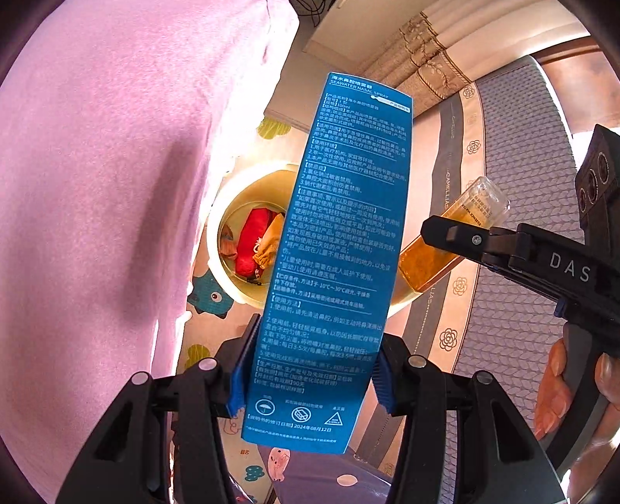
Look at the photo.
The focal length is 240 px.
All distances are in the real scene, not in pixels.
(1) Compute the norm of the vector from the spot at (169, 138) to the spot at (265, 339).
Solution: approx. 171 mm
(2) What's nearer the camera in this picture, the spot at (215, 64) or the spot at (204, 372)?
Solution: the spot at (204, 372)
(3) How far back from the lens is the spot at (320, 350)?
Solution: approx. 82 mm
